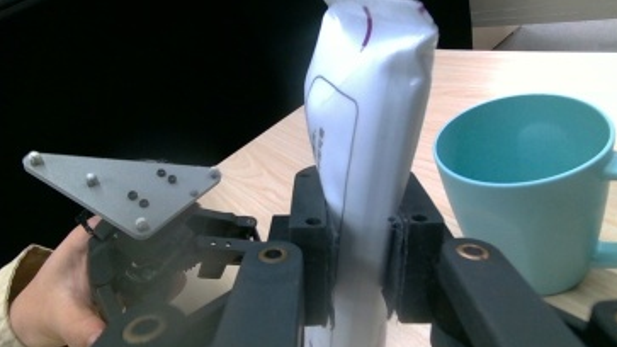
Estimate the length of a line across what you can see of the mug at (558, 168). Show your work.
Physical size ≈ 10.7 cm
Opposite edges: (531, 93), (595, 266)
Size in pixels = √((595 − 531)² + (266 − 93)²) = 184 px
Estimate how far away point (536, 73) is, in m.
0.427
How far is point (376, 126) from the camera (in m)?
0.073
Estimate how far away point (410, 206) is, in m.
0.081
